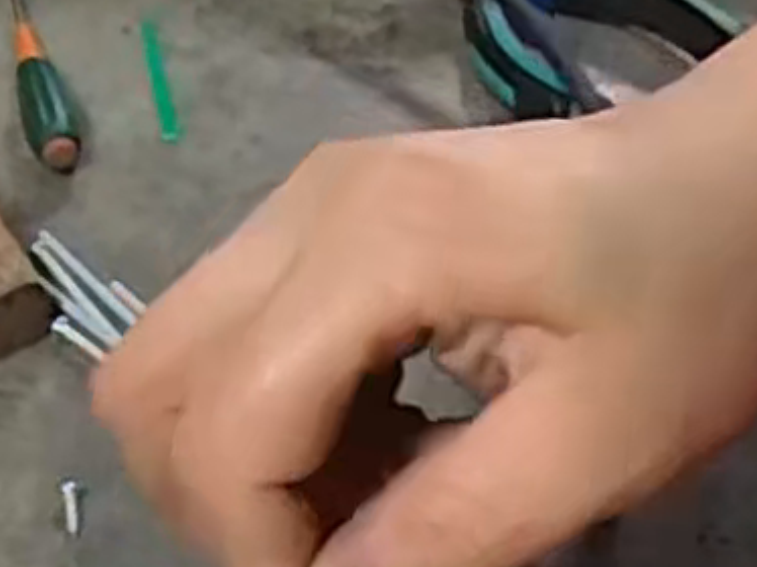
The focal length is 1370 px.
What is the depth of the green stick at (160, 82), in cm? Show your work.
Opposite edges: (145, 20), (172, 143)
Real span: about 4.3 cm
Span in pixels = sqrt((172 - 145)^2 + (143 - 20)^2) = 126 px
Distance from the camera = focal length * real span / span in pixels = 1370 * 4.3 / 126 = 46.8 cm
